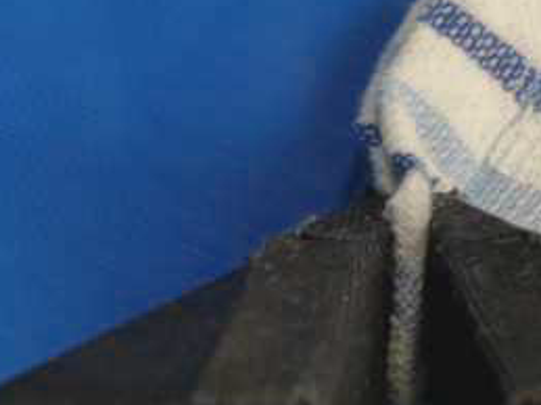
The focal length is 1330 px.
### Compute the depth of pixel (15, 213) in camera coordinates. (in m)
0.167

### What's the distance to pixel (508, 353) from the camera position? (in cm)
9.2

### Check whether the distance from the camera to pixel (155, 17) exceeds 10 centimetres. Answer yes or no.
Yes

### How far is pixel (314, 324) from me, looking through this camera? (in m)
0.098

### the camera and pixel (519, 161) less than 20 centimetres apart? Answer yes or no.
Yes

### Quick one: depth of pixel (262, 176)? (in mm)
164

